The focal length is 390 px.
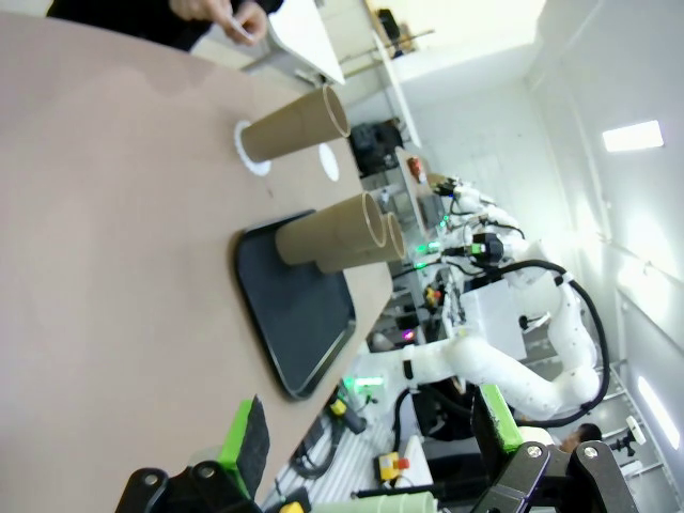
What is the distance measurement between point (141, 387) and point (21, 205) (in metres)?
0.20

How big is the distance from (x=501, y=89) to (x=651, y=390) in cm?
390.0

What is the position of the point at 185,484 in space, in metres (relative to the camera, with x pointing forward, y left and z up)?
(0.084, 0.041, -0.057)

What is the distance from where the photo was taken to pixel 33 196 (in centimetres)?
25.1

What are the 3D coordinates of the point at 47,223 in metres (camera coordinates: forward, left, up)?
(0.261, 0.249, 0.033)

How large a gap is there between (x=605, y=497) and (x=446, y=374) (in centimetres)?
101.6

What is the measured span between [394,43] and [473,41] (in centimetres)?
94.9

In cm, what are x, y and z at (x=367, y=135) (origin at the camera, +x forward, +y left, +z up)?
(326.5, -21.2, 110.8)

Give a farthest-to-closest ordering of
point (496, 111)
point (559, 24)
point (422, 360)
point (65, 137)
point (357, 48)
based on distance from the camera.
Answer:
point (496, 111)
point (357, 48)
point (559, 24)
point (422, 360)
point (65, 137)

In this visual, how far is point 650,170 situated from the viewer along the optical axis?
7.927ft

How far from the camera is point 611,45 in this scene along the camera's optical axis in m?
2.22

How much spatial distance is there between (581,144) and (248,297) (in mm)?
4224

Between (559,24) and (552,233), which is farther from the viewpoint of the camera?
(552,233)

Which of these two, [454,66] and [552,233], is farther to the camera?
[552,233]

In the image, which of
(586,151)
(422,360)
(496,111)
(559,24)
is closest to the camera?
(422,360)

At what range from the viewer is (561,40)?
2928 mm

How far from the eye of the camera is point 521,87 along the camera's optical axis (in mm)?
4176

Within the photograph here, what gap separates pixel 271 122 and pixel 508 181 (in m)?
4.62

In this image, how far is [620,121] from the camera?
2.59 metres

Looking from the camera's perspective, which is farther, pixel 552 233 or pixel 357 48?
pixel 552 233

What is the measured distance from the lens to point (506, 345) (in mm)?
2268

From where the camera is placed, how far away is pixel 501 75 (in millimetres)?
3864

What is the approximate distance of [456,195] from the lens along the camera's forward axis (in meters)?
2.42
